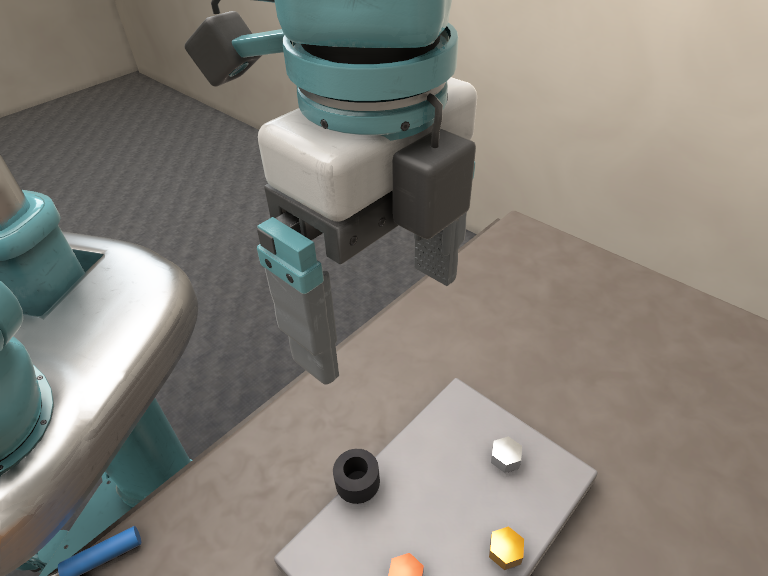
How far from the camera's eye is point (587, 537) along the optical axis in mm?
602

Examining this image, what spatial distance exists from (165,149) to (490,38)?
6.150 feet

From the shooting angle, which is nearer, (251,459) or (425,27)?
(425,27)

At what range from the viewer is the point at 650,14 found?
4.430 feet

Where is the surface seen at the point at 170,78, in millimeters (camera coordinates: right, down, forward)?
(-1332, -1307, 3368)

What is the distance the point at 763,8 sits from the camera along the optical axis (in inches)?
46.91

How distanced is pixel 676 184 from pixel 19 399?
63.18 inches

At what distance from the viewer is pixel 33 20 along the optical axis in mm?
3115

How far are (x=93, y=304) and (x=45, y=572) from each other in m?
0.698

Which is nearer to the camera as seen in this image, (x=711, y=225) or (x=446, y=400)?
(x=446, y=400)

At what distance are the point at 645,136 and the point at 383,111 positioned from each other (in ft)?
5.077

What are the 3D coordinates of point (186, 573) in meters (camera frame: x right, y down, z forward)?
(-0.216, 0.313, 0.592)

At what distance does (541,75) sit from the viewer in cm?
163.9

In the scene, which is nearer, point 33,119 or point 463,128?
point 463,128

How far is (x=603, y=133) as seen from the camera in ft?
5.251

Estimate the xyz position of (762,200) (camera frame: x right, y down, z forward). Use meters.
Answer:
(0.980, -0.227, 1.398)

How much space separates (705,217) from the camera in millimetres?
1523

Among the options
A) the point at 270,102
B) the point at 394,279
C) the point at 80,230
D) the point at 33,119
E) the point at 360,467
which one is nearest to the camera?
the point at 360,467

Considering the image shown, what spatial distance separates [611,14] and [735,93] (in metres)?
0.369

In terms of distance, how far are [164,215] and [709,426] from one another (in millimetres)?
2253

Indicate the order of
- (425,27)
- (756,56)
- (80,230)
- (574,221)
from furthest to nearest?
(80,230) → (574,221) → (756,56) → (425,27)

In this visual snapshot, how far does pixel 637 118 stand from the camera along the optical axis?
59.39 inches

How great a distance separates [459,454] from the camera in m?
0.654
